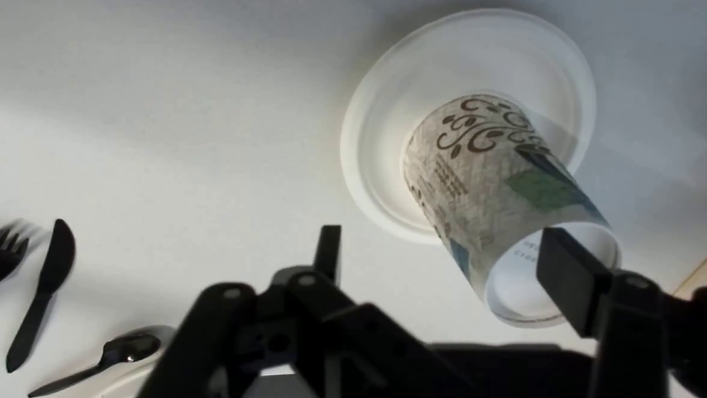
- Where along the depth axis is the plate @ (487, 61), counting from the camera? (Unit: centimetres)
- Roughly 24.2 cm.
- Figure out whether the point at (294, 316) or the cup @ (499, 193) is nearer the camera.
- The point at (294, 316).
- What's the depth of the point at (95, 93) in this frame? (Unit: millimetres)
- Roughly 231 mm.
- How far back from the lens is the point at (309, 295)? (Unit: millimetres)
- Roughly 113 mm.
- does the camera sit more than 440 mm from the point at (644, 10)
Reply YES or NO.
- NO.
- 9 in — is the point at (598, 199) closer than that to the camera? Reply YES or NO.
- NO.
